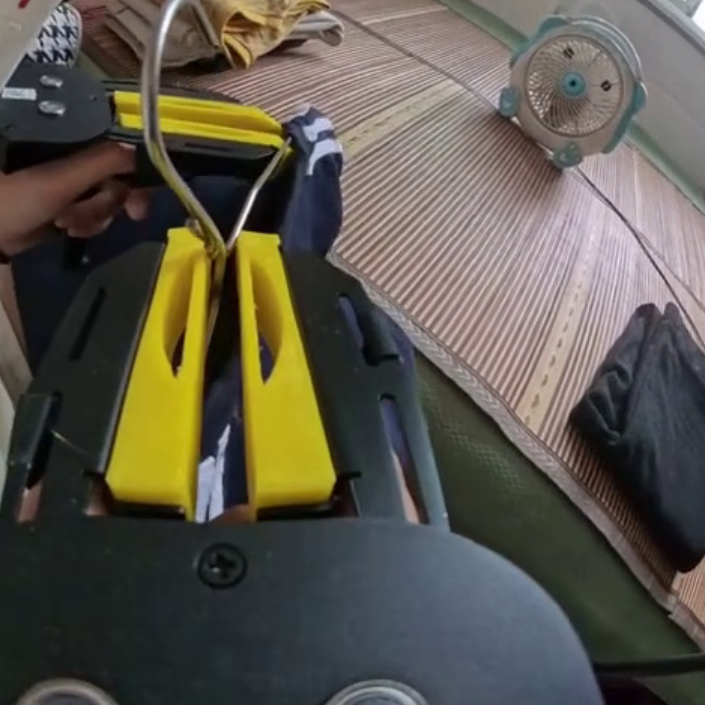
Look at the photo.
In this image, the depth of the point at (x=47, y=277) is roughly 11.1 in.
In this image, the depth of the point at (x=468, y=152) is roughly 29.4 in.
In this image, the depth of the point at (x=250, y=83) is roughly 23.4 in.
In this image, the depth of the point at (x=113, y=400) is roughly 2.6 in.
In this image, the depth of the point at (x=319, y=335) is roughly 3.4 in.
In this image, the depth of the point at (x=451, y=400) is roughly 20.2 in.
